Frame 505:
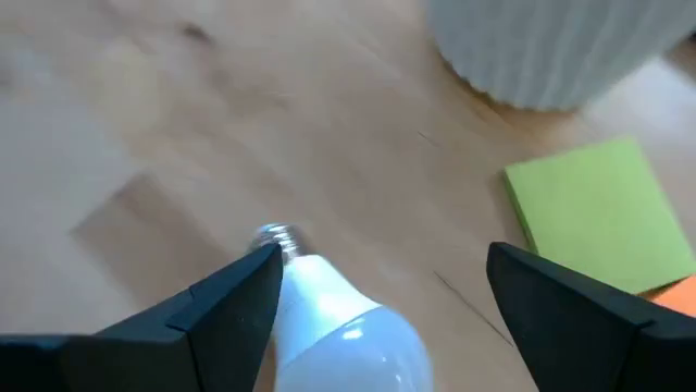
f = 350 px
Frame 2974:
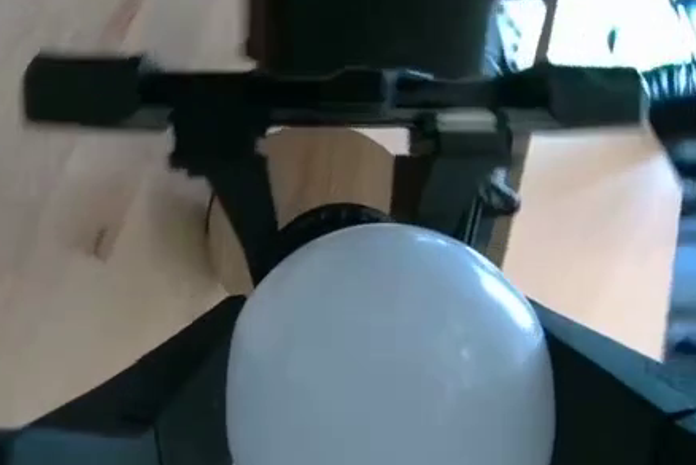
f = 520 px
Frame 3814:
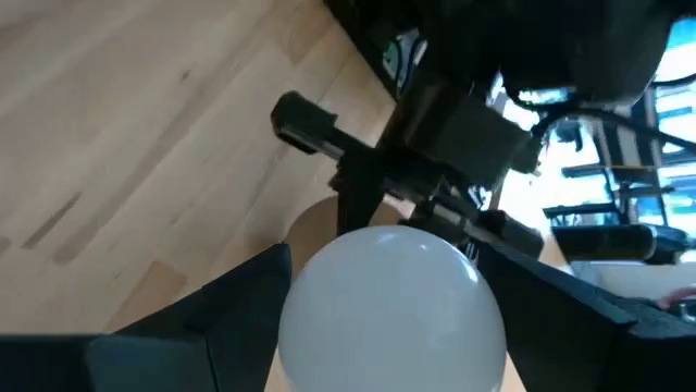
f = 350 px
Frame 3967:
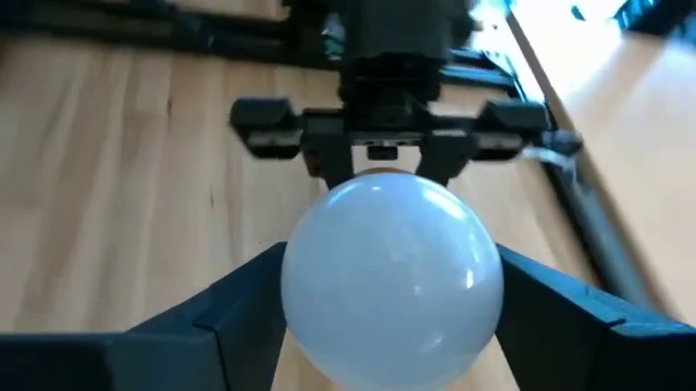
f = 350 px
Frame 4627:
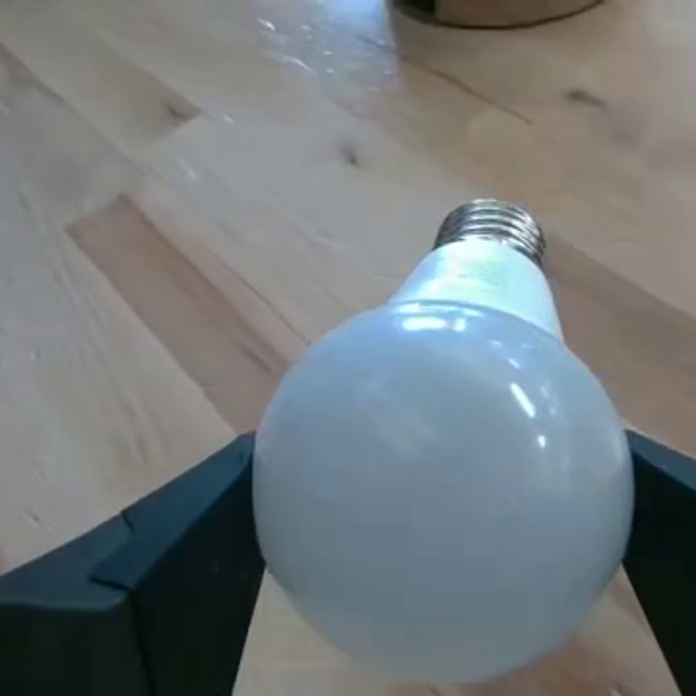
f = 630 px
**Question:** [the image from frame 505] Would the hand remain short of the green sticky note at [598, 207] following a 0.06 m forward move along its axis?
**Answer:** yes

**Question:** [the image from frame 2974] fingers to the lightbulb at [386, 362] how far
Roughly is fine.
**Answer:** roughly 0.03 m

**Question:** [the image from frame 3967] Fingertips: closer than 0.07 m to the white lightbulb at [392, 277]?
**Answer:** yes

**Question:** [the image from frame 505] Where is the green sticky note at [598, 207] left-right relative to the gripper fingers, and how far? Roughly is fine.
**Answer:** Looks like 0.12 m to the right.

